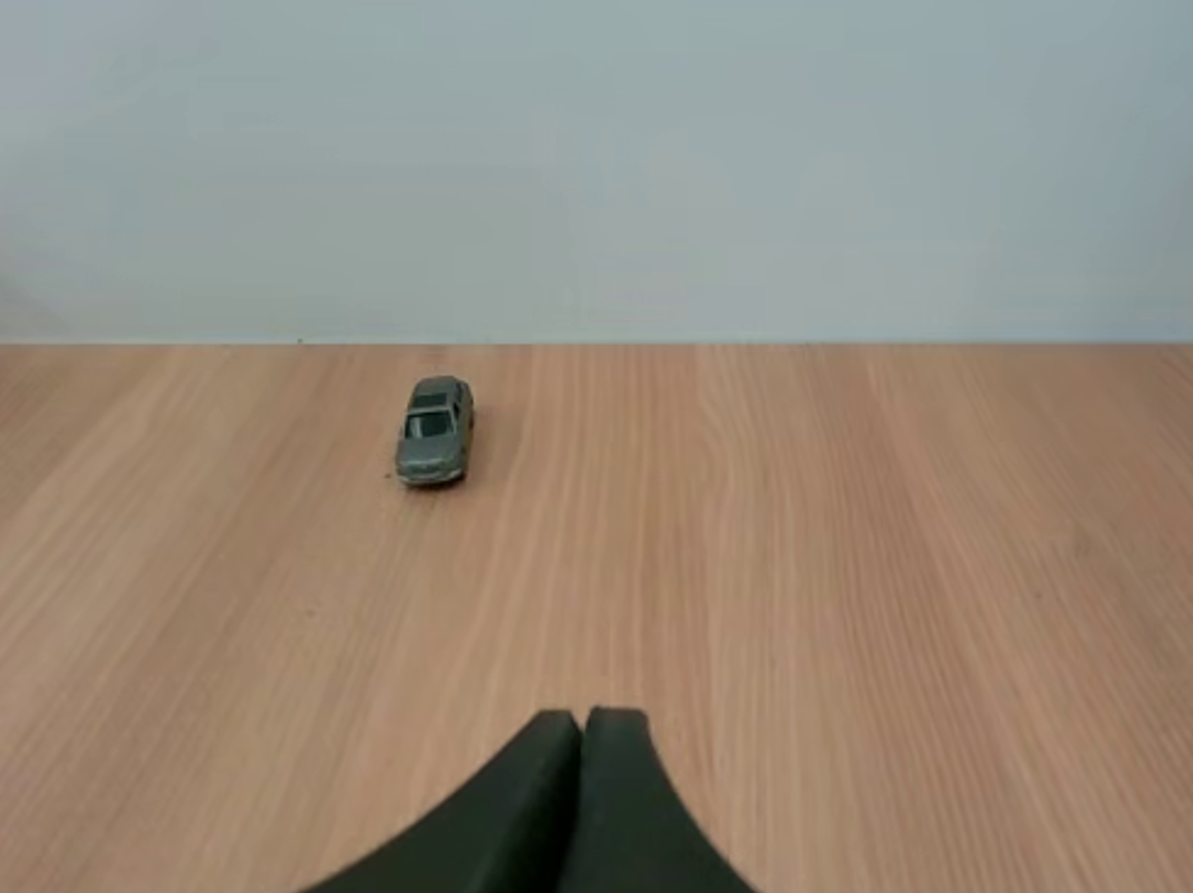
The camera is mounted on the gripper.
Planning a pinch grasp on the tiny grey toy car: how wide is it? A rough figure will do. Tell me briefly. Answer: Roughly 0.03 m.
